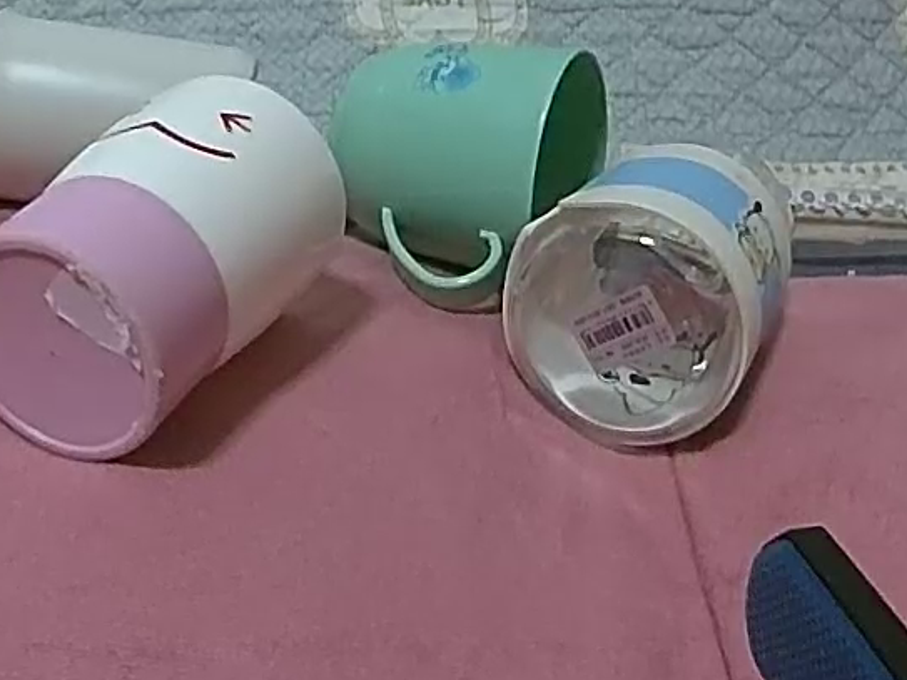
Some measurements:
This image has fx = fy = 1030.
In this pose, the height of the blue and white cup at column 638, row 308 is 7.1 cm.
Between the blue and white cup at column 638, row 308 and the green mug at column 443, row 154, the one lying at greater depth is the green mug.
